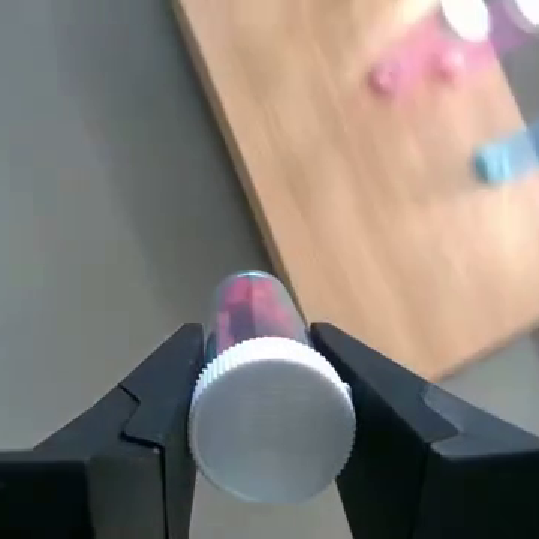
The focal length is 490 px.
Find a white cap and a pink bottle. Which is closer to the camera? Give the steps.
White cap: at (273, 409), depth ≈ 7.2 cm
Pink bottle: at (445, 38), depth ≈ 24.5 cm
Depths: 7.2 < 24.5
Answer: white cap
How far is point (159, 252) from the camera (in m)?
0.267
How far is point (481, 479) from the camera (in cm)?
5.0
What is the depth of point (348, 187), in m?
0.252
